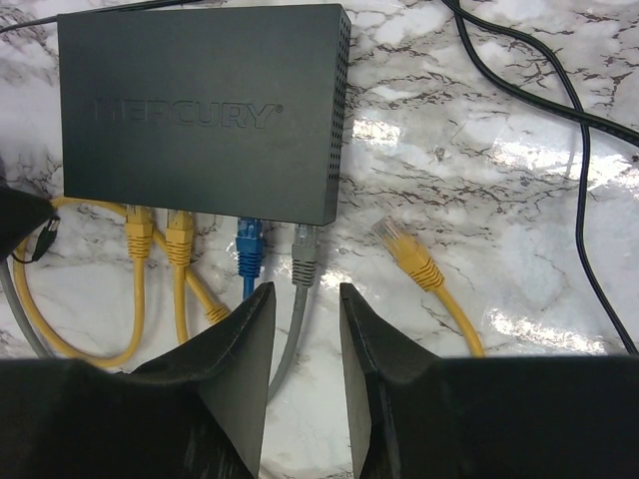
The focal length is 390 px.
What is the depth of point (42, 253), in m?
0.27
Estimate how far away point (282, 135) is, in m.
0.18
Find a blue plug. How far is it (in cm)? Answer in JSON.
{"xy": [250, 241], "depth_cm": 20.6}
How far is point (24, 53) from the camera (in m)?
0.25
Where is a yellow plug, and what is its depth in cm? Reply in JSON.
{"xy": [411, 256], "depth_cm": 18.6}
